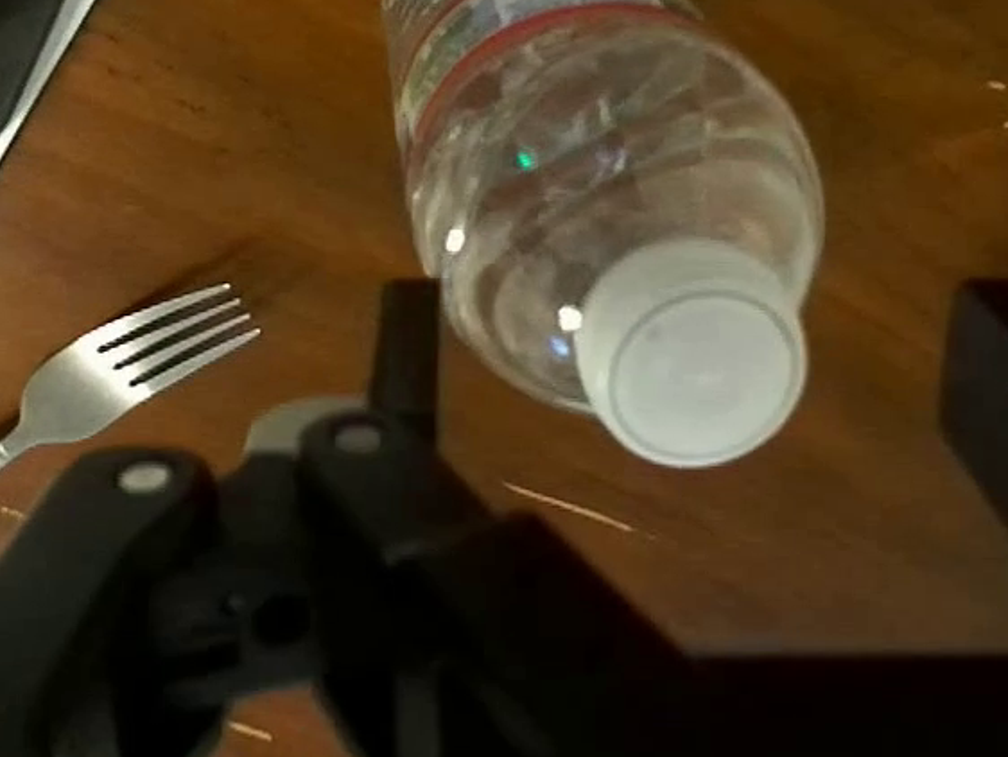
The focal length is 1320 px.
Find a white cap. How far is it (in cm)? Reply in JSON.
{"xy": [687, 314], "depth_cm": 16.1}
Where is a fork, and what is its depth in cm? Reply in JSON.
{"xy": [185, 332], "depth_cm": 36.5}
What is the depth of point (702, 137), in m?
0.18
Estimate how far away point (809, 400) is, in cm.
40.0
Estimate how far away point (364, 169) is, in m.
0.35
